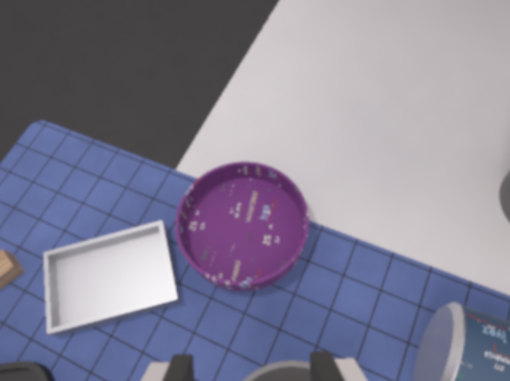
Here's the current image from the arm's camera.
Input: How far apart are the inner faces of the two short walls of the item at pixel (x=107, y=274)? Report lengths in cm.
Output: 10 centimeters
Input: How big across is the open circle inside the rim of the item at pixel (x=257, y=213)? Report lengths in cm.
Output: 11 centimeters
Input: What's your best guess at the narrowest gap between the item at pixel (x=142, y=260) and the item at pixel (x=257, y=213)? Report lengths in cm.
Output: 1 centimeter
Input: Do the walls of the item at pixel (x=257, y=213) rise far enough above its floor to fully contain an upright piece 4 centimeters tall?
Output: no
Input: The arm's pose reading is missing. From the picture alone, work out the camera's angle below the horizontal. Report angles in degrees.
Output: 62 deg
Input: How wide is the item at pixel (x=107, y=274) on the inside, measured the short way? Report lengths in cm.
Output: 6 centimeters
